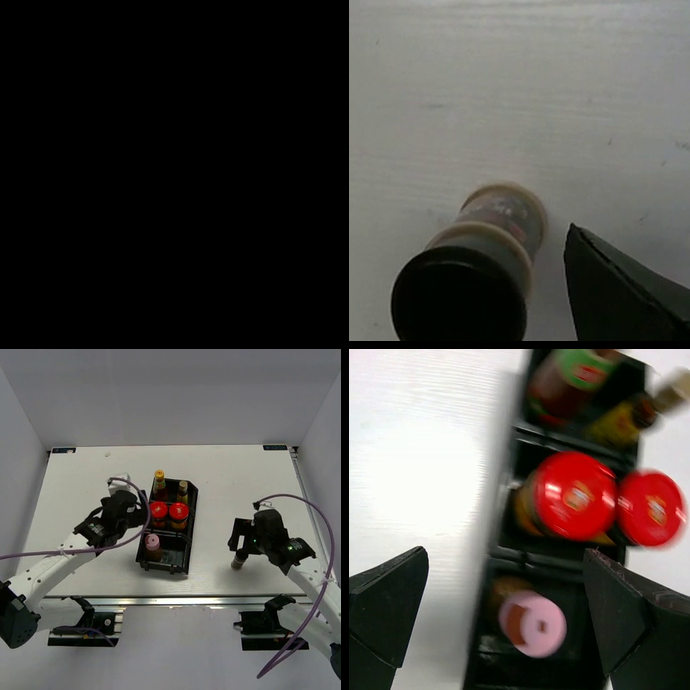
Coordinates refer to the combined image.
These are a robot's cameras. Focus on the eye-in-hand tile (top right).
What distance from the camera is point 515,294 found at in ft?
0.50

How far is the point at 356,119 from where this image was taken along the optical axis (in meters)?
0.25

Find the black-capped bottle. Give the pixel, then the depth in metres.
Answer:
[460,307], 0.152 metres

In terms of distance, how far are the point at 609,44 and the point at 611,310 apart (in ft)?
0.50

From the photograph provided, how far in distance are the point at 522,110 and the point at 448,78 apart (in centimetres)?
3.7

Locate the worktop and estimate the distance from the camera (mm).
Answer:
[555, 6], 236 mm

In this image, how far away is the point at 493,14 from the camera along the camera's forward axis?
0.24 m

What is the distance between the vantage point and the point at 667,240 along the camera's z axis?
250 millimetres

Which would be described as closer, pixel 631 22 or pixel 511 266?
pixel 511 266

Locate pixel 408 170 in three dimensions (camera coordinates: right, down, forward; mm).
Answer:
(-54, 0, 256)

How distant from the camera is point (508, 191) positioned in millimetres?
245

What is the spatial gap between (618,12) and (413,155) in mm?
111

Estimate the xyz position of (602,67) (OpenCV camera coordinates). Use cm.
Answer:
(3.5, -4.4, 23.9)

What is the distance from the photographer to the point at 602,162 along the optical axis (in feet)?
0.81

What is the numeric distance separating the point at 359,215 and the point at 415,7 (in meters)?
0.10

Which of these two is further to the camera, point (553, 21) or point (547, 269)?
point (547, 269)

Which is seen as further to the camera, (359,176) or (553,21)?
(359,176)

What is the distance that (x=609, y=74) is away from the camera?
0.24 meters

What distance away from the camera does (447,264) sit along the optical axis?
0.496ft
